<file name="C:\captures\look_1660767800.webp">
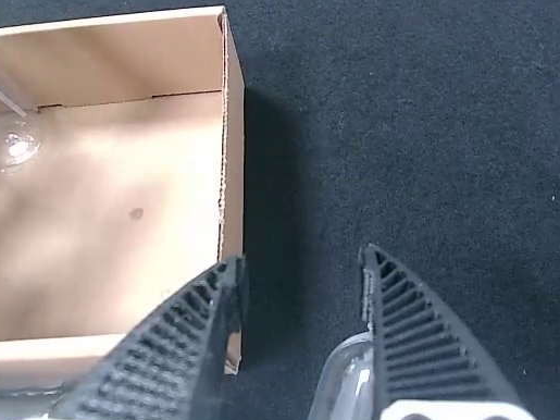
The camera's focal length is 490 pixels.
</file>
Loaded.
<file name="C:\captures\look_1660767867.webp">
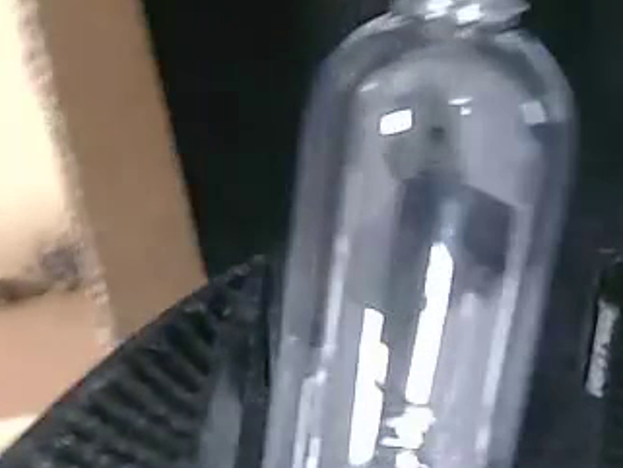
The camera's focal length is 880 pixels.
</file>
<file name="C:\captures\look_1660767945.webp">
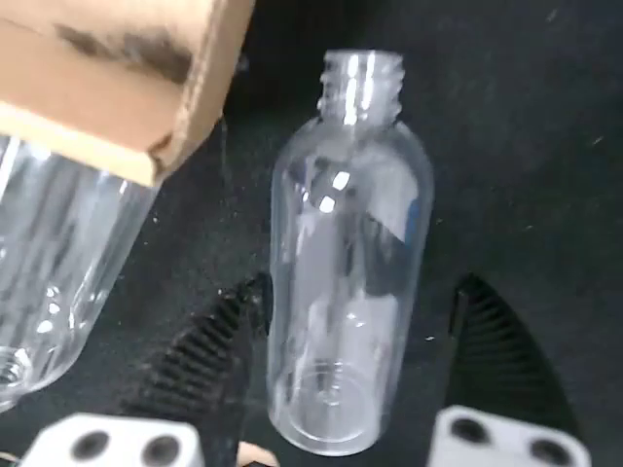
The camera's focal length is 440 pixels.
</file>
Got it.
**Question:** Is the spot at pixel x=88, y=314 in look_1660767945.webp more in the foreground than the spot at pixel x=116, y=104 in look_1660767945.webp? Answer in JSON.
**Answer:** {"estimate": false}

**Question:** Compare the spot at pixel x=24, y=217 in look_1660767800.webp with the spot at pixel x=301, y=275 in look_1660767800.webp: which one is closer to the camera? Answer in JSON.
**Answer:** {"estimate": "spot at pixel x=301, y=275 in look_1660767800.webp"}

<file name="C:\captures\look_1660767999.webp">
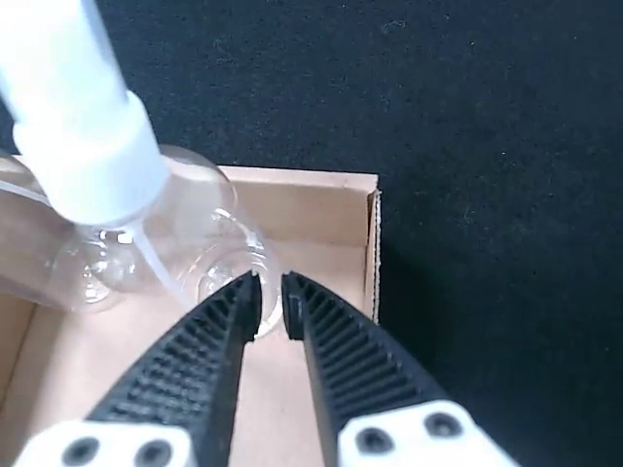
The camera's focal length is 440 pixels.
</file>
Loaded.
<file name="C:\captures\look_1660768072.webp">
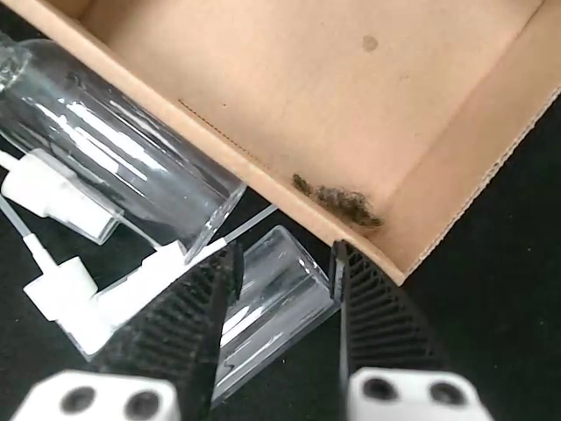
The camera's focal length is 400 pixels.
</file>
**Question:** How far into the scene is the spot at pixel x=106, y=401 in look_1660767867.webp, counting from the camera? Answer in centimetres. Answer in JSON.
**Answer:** {"estimate_cm": 10.3}

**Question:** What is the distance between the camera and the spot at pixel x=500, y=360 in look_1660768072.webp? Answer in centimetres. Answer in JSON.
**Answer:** {"estimate_cm": 19.4}

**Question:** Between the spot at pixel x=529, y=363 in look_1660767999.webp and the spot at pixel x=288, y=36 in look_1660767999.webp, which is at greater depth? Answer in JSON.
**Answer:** {"estimate": "spot at pixel x=288, y=36 in look_1660767999.webp"}

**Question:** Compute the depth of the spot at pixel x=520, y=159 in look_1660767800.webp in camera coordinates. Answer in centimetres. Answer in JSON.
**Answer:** {"estimate_cm": 21.9}

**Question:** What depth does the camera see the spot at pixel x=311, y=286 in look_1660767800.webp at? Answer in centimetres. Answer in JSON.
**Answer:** {"estimate_cm": 20.8}

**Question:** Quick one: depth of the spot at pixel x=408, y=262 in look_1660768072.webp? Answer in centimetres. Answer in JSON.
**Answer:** {"estimate_cm": 13.1}

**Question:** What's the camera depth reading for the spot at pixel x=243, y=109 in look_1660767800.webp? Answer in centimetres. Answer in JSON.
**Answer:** {"estimate_cm": 24.4}

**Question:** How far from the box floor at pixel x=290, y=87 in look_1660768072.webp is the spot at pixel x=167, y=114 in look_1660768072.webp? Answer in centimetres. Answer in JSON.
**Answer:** {"estimate_cm": 6.7}

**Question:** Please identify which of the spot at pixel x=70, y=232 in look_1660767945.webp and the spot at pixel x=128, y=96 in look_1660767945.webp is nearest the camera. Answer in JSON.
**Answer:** {"estimate": "spot at pixel x=128, y=96 in look_1660767945.webp"}

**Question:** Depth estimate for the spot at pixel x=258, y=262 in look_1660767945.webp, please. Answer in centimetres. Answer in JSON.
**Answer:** {"estimate_cm": 14.6}

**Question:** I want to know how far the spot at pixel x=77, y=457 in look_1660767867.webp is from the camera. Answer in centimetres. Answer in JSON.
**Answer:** {"estimate_cm": 9.5}

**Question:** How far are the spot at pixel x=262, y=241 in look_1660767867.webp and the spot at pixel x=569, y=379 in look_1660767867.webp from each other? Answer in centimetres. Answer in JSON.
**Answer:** {"estimate_cm": 6.4}

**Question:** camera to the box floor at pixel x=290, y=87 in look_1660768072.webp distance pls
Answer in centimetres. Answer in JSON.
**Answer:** {"estimate_cm": 16.7}

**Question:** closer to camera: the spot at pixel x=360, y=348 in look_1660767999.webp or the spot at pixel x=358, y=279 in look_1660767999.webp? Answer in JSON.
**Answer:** {"estimate": "spot at pixel x=360, y=348 in look_1660767999.webp"}

